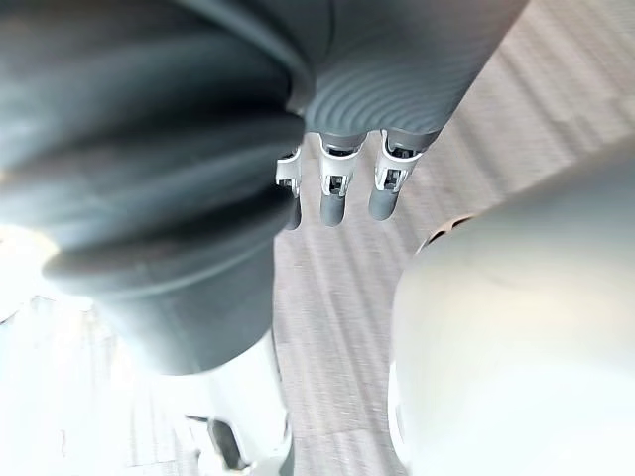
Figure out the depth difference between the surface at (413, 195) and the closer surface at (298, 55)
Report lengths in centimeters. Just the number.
55.9
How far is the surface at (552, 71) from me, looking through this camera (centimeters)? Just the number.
53.0
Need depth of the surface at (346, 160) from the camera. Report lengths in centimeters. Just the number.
15.3
